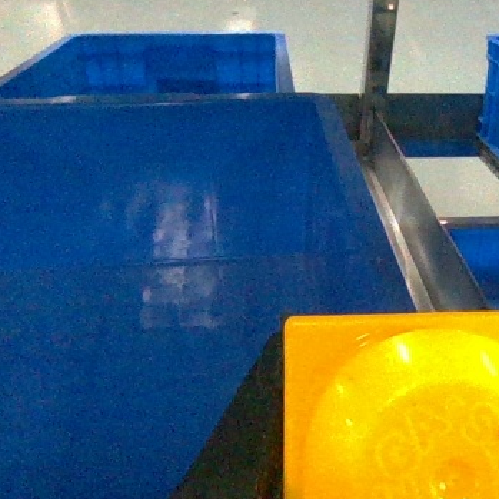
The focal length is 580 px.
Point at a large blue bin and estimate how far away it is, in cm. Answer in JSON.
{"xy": [87, 63], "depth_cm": 90.5}
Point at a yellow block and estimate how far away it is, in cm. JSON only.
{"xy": [431, 445], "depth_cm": 6.1}
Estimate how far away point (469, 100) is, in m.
0.981
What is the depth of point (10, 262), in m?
0.553
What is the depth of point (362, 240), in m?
0.324
